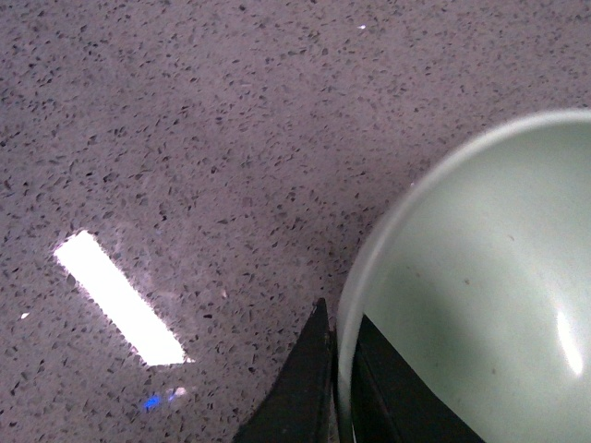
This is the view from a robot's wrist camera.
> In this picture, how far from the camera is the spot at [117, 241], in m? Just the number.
0.131
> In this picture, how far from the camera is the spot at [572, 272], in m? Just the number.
0.125
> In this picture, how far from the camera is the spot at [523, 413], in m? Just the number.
0.127
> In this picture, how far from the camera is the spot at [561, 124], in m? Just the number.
0.099
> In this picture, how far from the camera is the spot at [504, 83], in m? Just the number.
0.169
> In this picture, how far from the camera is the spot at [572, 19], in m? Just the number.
0.181
